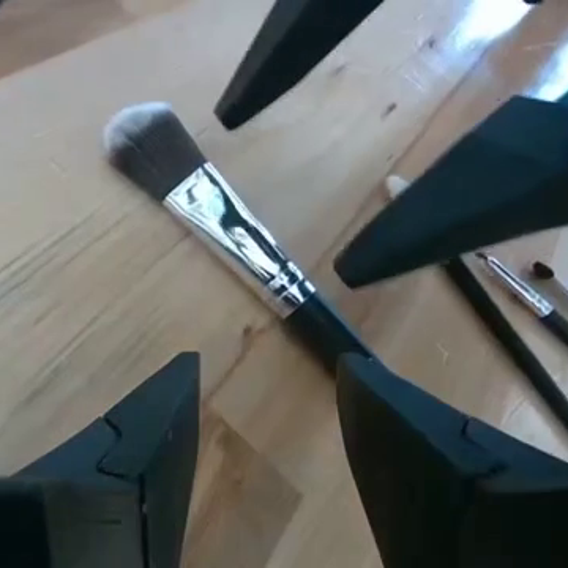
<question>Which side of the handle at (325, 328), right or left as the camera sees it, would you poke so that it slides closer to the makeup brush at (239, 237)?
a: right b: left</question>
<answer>a: right</answer>
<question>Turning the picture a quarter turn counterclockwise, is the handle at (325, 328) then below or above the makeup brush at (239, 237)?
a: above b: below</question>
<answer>a: above</answer>
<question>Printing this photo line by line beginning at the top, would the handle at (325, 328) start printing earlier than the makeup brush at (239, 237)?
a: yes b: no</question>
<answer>b: no</answer>
